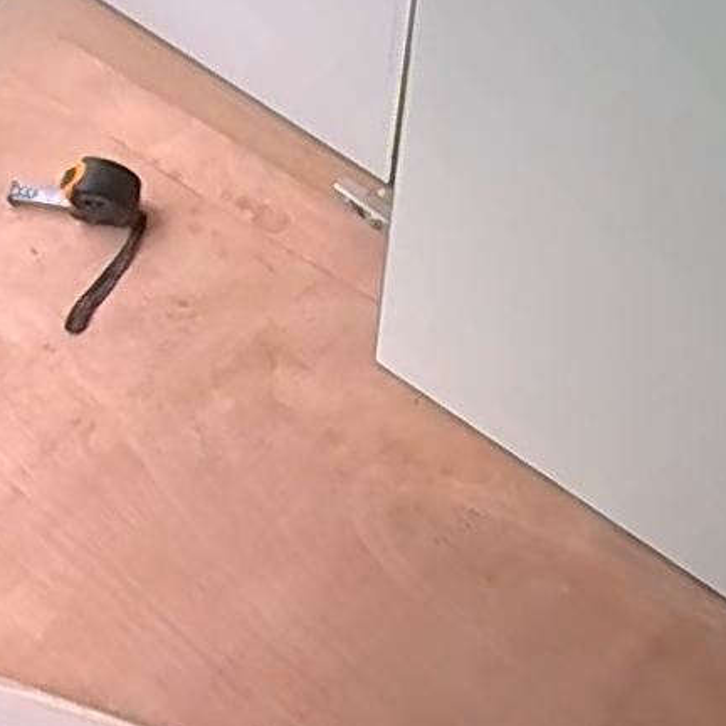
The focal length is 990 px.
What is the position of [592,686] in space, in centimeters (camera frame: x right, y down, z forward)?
(14.9, 21.0, 64.9)

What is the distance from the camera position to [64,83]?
0.89m

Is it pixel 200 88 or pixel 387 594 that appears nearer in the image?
pixel 387 594

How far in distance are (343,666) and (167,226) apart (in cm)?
38.2

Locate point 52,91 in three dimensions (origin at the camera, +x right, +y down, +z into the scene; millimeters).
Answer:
(-277, -242, 888)

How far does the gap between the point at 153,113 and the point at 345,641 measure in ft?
1.60

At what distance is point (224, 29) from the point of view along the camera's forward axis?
965 mm

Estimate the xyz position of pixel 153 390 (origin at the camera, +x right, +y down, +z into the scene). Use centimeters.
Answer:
(-16.1, 2.1, 76.9)

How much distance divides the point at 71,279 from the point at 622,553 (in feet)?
1.59

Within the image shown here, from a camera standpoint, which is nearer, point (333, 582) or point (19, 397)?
point (333, 582)

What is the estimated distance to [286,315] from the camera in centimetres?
78.6

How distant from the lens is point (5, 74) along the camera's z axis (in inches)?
36.05

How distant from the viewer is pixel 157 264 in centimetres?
81.7

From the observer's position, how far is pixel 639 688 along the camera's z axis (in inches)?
25.45

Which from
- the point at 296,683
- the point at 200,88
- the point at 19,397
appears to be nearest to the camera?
the point at 296,683

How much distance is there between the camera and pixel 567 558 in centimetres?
68.1

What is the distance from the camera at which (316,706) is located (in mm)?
666

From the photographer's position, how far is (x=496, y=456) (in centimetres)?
72.2

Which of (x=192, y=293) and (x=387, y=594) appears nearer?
(x=387, y=594)

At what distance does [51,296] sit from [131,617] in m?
0.28

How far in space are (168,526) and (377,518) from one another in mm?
151

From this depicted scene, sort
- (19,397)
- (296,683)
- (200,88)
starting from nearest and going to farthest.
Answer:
(296,683)
(19,397)
(200,88)

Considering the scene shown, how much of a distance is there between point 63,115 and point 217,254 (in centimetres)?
20.0
